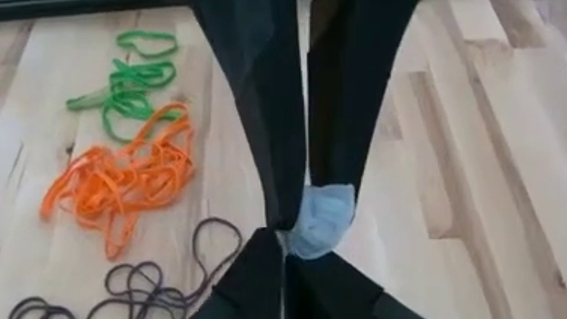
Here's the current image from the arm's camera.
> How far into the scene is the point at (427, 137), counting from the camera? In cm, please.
Approx. 45 cm
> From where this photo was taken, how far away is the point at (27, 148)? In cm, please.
Approx. 45 cm
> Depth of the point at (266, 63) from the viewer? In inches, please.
Approx. 4 in
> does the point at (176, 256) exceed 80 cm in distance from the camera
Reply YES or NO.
NO
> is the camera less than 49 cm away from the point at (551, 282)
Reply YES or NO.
YES
